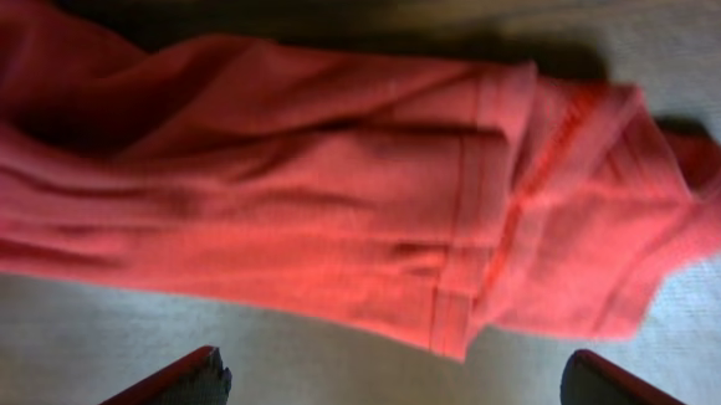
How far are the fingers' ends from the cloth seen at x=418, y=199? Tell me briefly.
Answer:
roughly 5.2 centimeters
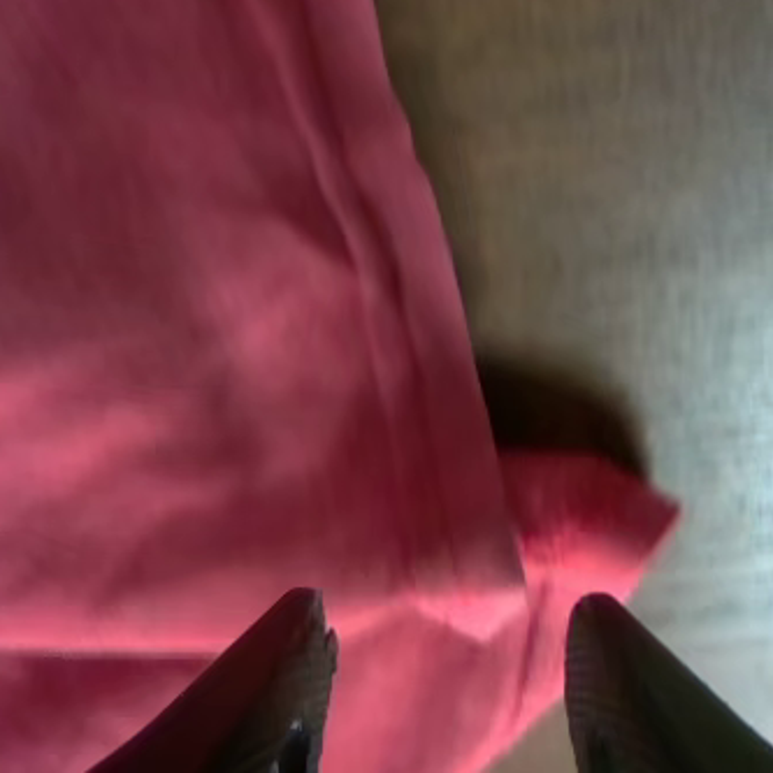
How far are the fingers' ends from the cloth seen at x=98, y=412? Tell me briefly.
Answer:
roughly 6.1 centimeters
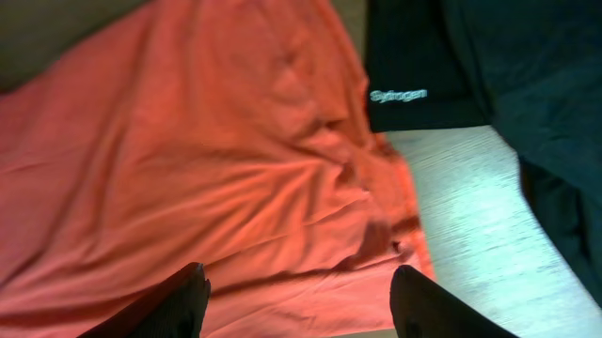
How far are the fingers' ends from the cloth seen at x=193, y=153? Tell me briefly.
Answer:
roughly 25.8 centimeters
